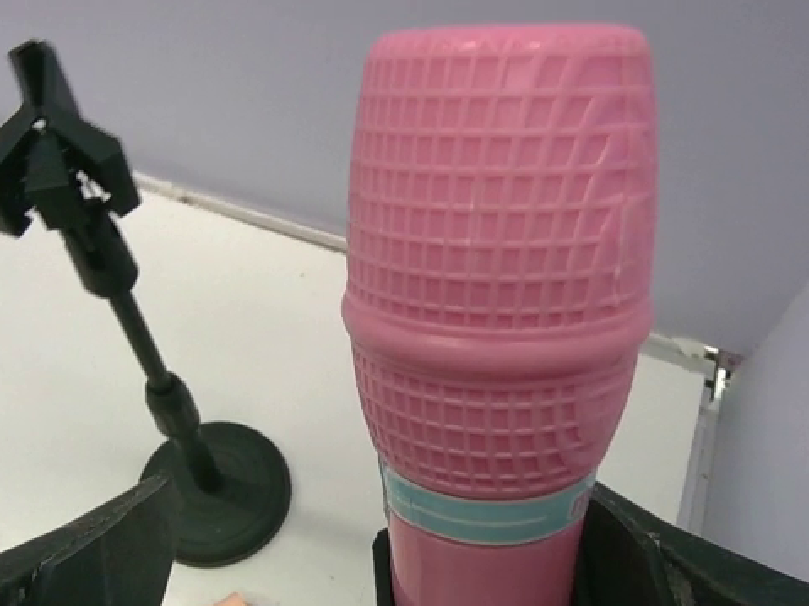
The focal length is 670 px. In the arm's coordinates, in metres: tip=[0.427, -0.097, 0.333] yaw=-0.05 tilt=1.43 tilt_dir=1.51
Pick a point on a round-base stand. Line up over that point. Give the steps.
Round-base stand: pixel (227, 524)
Spot straight below the gripper: (367, 489)
Offset right in the picture ≈ -0.099 m
Offset up in the picture ≈ 0.111 m (measured parallel to the ground, though from here the point appears below the landing spot)
Picture right, in the arm's axes = (cos(yaw), sin(yaw)) = (cos(-0.05), sin(-0.05)) = (0.999, -0.050)
Picture up, in the arm's axes = (-sin(yaw), cos(yaw)) = (0.050, 0.999)
Move = offset right × picture right + offset up × picture up = -0.099 × (0.999, -0.050) + 0.111 × (0.050, 0.999) = (-0.093, 0.116) m
Goal = tip + move = (0.427, -0.097) + (-0.093, 0.116) = (0.334, 0.019) m
Length of the move = √((-0.093)² + 0.116²) = 0.149 m
Lined up before moving (within 0.02 m)? 0.149 ≥ 0.02, so no
